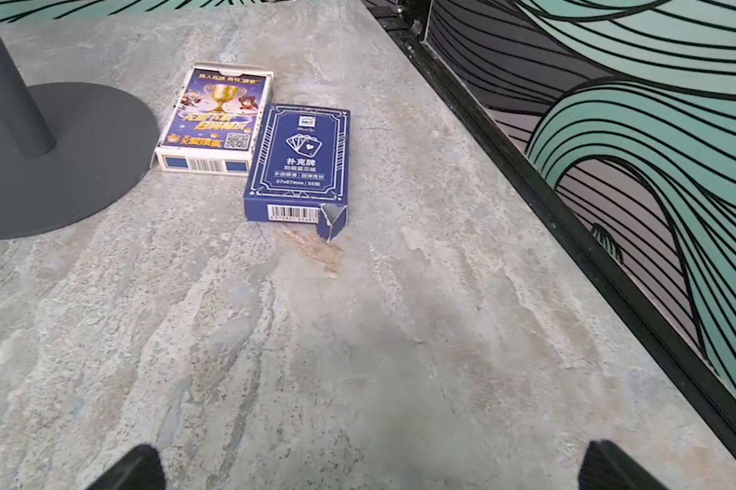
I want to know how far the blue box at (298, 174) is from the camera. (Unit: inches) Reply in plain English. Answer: The z-distance from the camera to the blue box at (298, 174) is 10.7 in.
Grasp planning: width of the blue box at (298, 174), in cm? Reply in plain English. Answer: The real width of the blue box at (298, 174) is roughly 6.1 cm.
